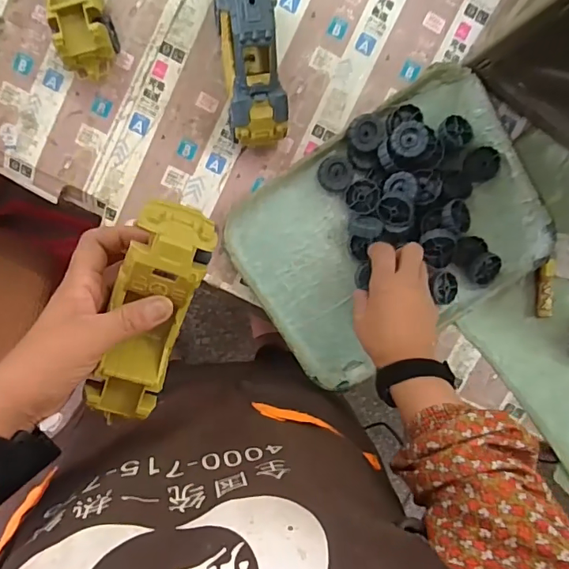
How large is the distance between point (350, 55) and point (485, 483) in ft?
1.525

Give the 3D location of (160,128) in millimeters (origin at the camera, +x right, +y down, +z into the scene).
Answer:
(-144, -175, 548)

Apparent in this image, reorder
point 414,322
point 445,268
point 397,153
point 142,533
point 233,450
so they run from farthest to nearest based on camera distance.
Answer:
point 445,268 > point 397,153 > point 414,322 > point 233,450 > point 142,533

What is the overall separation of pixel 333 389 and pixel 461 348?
172mm

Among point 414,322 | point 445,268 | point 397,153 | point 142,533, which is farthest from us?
point 445,268

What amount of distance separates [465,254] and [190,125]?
14.07 inches

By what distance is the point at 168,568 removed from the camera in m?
0.224

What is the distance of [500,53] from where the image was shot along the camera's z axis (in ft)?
1.699

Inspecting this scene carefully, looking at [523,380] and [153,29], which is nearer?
[153,29]

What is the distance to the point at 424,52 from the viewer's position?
58.4 cm

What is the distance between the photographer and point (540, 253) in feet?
1.968

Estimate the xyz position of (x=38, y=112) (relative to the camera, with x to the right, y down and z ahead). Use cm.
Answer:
(-28.1, -19.1, 53.1)

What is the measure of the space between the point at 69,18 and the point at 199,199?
214 mm

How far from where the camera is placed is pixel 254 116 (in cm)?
50.5

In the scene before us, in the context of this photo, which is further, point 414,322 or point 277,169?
point 277,169

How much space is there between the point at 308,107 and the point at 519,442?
16.06 inches

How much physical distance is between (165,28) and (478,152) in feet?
1.251

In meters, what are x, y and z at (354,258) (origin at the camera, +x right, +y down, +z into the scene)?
(0.079, -0.027, 0.580)

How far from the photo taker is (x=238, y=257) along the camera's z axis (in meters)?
0.554

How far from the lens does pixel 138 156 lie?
0.547 m

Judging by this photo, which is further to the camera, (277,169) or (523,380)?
(523,380)

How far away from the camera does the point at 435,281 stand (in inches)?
23.05

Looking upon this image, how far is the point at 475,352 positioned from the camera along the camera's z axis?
0.616m
